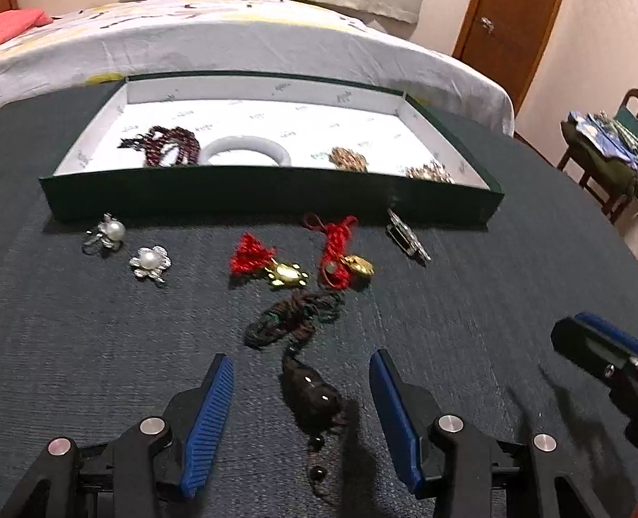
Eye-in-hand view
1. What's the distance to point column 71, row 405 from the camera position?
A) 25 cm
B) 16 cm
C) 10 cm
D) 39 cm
C
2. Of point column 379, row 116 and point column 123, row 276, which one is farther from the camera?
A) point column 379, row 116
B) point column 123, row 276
A
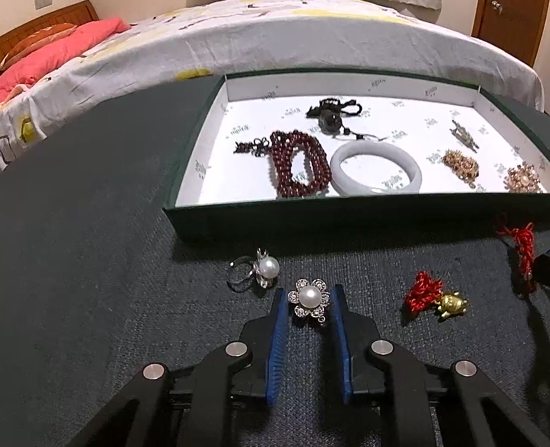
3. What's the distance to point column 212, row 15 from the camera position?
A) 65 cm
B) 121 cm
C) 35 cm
A
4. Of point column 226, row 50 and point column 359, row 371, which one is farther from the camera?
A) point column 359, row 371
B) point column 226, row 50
B
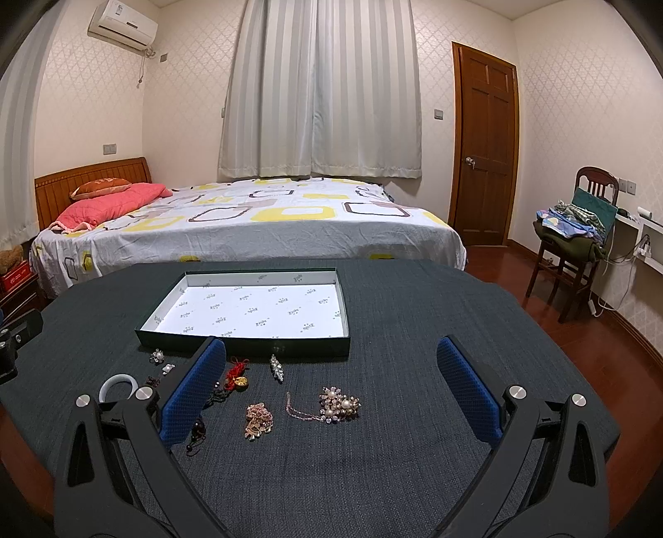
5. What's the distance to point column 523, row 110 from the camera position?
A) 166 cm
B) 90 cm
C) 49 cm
A
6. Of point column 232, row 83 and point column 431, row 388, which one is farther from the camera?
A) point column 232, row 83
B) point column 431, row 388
A
